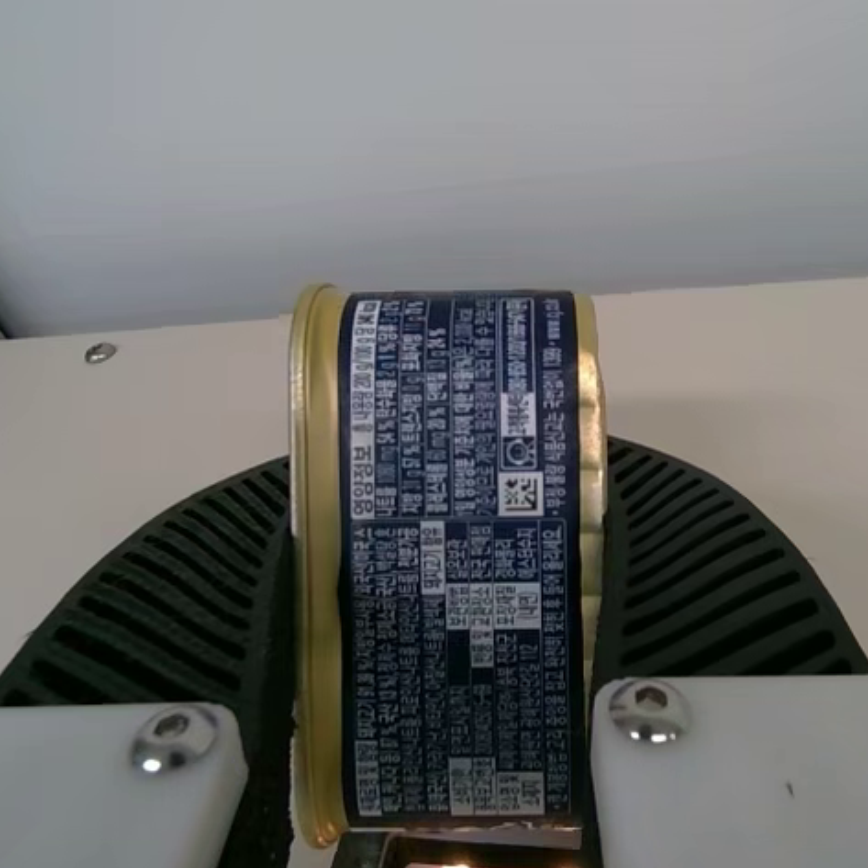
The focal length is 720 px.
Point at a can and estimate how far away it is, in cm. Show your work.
Pixel: (450, 435)
Endpoints: (448, 294), (448, 826)
Size in the image = 826 − 294 = 532 px
Actual size ≈ 7.7 cm
Distance from the camera = focal length × actual size ÷ size in the image = 720 × 7.7 ÷ 532 = 10.4 cm
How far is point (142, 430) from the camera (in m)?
0.255
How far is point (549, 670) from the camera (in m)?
0.101
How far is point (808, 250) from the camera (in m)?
0.306
